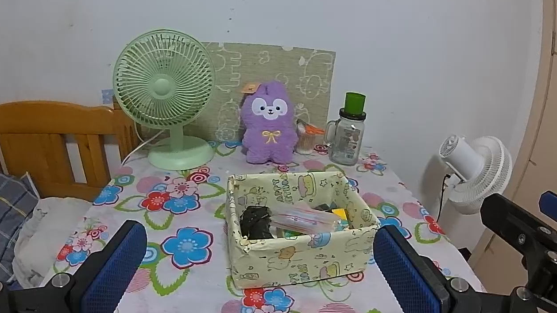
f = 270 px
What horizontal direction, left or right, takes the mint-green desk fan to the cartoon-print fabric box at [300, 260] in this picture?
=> right
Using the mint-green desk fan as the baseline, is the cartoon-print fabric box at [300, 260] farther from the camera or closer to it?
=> closer
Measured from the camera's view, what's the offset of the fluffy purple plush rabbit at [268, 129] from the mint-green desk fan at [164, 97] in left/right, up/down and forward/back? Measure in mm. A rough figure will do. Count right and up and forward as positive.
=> [+212, -57, +156]
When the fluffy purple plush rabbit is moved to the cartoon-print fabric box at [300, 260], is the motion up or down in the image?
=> down
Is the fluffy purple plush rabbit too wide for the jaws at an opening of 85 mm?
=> Yes.
